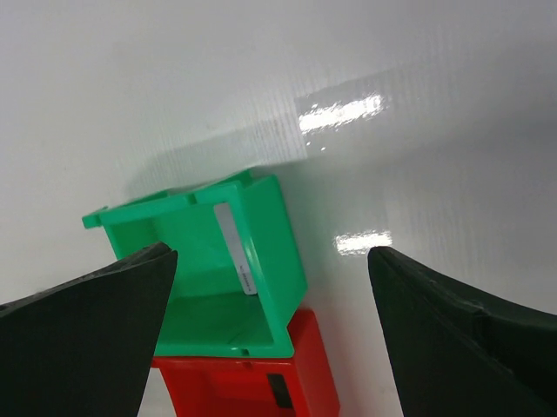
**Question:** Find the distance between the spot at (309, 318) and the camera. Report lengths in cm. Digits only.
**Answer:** 28.3

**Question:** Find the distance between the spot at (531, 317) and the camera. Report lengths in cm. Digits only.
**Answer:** 6.7

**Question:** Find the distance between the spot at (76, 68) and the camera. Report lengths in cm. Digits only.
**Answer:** 31.5

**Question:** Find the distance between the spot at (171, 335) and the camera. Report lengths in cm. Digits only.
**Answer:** 27.3

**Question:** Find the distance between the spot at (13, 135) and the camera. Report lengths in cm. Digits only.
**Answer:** 37.0

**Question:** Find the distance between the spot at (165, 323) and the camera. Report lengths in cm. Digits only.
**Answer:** 29.8

